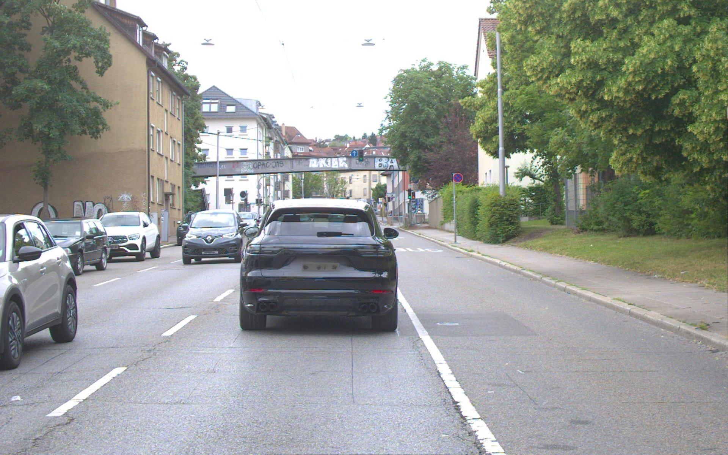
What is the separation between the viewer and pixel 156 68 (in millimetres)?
69700

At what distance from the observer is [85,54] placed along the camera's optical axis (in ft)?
229

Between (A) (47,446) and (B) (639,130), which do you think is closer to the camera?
(A) (47,446)

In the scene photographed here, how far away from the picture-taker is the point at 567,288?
82.4ft

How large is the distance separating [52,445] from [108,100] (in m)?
58.8

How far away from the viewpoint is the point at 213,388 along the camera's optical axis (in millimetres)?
11367

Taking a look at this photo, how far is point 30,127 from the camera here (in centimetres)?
6552

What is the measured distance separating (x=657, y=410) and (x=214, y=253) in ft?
92.5

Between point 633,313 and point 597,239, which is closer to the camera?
point 633,313

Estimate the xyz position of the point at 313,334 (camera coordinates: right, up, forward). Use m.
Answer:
(-0.60, -1.37, 16.00)

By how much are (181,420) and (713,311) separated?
10.1 meters

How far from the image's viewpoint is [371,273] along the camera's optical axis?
15.2 metres

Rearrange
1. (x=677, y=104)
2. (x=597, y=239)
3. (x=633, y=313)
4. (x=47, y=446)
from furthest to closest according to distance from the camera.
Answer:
(x=597, y=239) > (x=677, y=104) > (x=633, y=313) > (x=47, y=446)

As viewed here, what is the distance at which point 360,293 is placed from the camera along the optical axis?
15.1 metres

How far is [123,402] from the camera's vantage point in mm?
10449

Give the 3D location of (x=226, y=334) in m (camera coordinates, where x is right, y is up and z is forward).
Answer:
(-1.67, -1.37, 16.06)

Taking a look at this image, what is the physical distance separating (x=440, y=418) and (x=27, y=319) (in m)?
4.90

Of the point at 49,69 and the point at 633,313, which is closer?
the point at 633,313

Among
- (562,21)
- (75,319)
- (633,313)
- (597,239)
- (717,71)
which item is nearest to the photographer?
(75,319)

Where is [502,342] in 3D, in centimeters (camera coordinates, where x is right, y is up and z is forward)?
(167, -141, 1543)

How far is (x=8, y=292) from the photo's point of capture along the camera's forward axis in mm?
12815

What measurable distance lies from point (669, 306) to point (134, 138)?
5370cm

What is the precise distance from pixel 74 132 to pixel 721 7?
44978 mm
